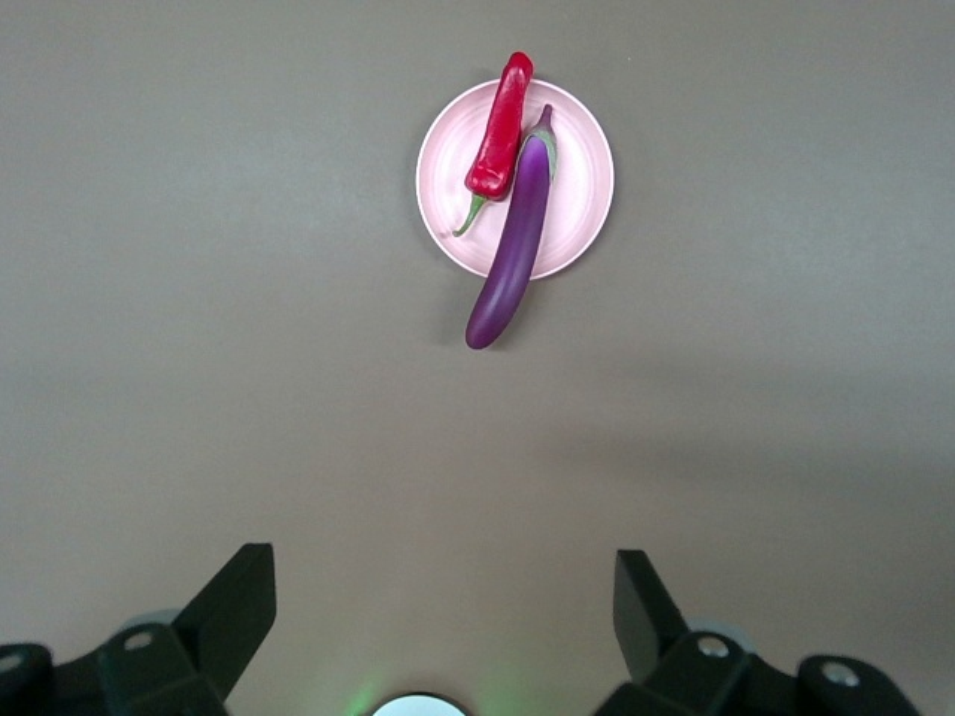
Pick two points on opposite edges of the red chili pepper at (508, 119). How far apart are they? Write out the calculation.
Real span: about 14.9 cm
Opposite edges: (477, 212), (529, 61)
Span in the image = sqrt((529 - 477)^2 + (212 - 61)^2) = 160 px
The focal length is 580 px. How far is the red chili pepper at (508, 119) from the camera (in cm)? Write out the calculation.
Distance = focal length * real span / span in the image = 580 * 14.9 / 160 = 54.0 cm
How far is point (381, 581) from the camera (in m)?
0.683
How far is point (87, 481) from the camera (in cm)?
68.0
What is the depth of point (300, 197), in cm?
61.7
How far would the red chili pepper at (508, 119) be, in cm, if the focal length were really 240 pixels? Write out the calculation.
Distance = focal length * real span / span in the image = 240 * 14.9 / 160 = 22.4 cm
